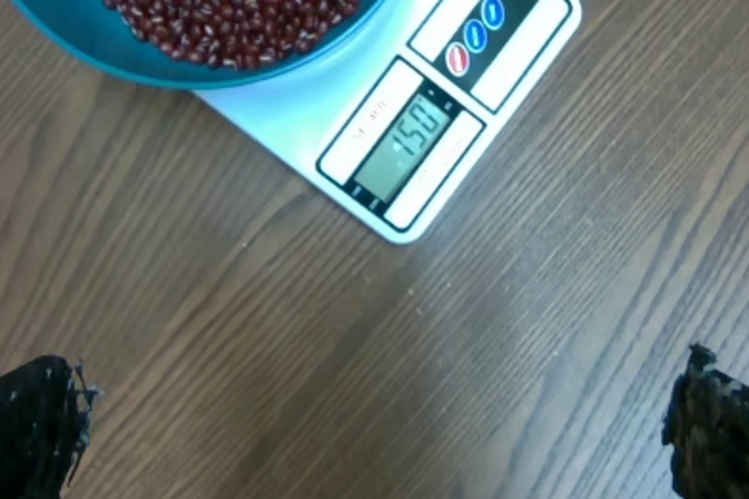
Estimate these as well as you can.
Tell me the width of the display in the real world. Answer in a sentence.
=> For the display, the width is 2.2 cm.
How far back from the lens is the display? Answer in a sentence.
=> The camera depth at the display is 30.1 cm.
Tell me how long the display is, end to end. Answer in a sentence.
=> The longest side of the display is approximately 5.3 cm.
